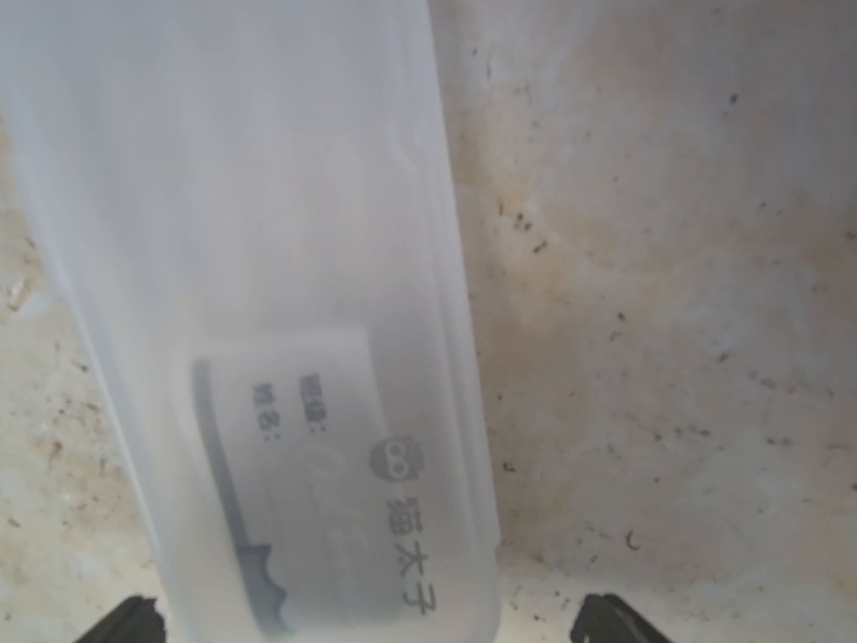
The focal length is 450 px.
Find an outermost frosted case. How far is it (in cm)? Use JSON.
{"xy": [212, 56], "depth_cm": 8.8}
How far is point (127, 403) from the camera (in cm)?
10.1
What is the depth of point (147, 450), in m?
0.103
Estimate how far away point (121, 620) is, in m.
0.083
